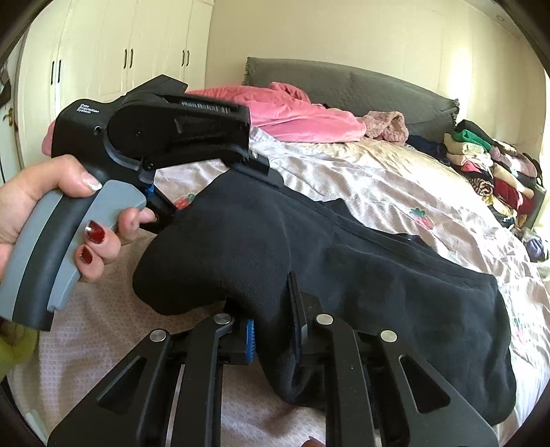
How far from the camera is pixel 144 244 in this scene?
19.9 cm

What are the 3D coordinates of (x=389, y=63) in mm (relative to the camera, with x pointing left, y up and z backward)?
(-1112, 1545, -1331)

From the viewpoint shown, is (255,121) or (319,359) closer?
(319,359)

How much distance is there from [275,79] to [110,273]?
215.4 cm

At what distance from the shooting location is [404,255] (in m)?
0.216

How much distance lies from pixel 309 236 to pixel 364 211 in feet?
0.521

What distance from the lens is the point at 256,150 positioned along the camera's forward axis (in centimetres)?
52.1

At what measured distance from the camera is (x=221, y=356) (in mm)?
63

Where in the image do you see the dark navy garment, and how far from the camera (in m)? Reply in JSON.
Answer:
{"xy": [309, 248], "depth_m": 0.194}

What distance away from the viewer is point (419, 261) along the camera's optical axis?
0.685 ft

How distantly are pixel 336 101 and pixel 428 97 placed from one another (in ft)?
2.930

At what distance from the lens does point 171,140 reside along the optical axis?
0.109m

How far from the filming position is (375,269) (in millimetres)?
181

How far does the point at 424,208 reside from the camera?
344mm

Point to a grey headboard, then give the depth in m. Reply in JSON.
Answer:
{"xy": [343, 86], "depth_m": 1.520}

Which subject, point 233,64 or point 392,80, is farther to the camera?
point 233,64

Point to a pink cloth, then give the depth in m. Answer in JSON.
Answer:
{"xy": [292, 116], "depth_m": 0.773}

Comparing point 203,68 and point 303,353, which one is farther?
point 203,68

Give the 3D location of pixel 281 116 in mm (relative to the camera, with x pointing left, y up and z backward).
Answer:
(-33, 431, -757)

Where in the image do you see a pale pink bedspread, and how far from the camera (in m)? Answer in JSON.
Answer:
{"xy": [378, 171], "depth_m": 0.475}

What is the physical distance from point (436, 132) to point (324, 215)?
1.873m
